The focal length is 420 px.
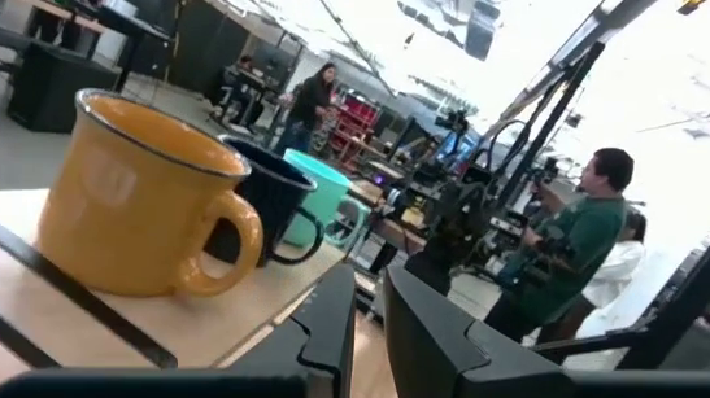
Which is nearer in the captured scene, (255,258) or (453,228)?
(255,258)

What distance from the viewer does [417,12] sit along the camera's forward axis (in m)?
4.933

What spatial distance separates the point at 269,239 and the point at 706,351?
322.0 centimetres

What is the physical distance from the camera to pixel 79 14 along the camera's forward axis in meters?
3.350

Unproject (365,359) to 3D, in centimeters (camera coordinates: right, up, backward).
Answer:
(1.6, -25.0, -64.5)

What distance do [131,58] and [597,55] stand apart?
164.54 inches

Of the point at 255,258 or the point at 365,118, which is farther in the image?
the point at 365,118

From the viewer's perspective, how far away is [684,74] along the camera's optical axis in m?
3.690

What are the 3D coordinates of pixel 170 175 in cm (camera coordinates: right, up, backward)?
(-10.1, 1.3, -22.7)

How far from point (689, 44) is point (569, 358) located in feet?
11.927

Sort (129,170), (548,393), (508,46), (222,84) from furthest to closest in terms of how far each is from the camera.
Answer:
(222,84)
(508,46)
(129,170)
(548,393)

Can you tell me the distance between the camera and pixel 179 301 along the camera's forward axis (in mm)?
276

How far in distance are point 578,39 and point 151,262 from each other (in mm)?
3122

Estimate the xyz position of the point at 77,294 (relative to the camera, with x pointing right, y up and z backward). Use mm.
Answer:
(-157, -54, -227)

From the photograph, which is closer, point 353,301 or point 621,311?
point 353,301

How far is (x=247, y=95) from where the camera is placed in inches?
204.89

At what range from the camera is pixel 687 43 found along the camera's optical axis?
10.866 feet

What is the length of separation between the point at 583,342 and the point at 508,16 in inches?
161.26

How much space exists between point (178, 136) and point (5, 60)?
4.340 metres

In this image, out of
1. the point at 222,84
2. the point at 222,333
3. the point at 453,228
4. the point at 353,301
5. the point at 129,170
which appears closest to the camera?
the point at 353,301

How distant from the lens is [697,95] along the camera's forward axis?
3.869 metres

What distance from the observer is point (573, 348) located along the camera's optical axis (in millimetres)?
738

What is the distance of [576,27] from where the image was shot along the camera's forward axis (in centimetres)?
273.3
